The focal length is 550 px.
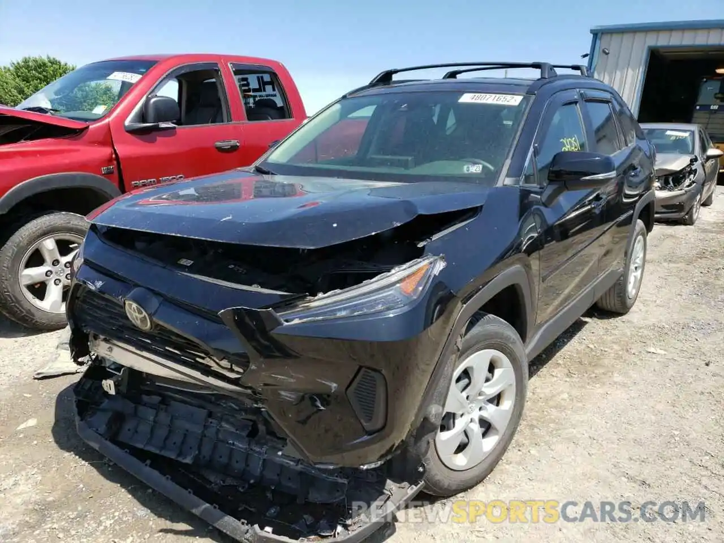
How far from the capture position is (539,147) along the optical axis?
2906mm

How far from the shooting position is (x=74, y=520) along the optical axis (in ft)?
7.62

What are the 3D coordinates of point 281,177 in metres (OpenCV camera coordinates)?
(-0.43, -0.51, 2.99)

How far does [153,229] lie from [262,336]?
2.20ft

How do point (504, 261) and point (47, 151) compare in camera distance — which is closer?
point (504, 261)

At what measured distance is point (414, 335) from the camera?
1.86m

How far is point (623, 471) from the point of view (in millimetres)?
2680

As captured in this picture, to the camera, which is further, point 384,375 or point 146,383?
point 146,383

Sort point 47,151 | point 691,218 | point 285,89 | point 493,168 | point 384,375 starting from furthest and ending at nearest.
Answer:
point 691,218, point 285,89, point 47,151, point 493,168, point 384,375

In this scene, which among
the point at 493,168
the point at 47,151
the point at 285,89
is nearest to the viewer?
the point at 493,168

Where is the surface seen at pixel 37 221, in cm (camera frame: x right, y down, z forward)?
(-233, -36, 395)

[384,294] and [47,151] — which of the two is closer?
[384,294]

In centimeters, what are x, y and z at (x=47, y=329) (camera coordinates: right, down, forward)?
(-234, 43, 409)

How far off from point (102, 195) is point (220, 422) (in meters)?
2.71

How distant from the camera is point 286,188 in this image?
2.55 meters

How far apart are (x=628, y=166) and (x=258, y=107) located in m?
3.41

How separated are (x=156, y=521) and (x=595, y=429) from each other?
2273 mm

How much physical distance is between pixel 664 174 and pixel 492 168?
7096 mm

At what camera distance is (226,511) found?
6.82 ft

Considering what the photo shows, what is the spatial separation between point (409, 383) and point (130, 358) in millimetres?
1183

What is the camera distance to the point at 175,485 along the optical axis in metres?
2.20

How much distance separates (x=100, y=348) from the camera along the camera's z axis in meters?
2.41

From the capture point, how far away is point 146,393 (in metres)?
2.50
